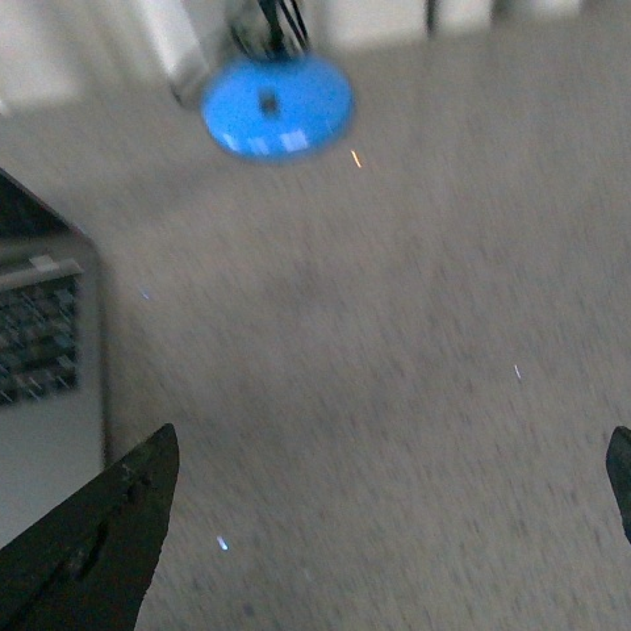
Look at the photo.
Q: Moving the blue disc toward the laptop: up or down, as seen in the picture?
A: down
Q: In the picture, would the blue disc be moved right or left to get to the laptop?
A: left
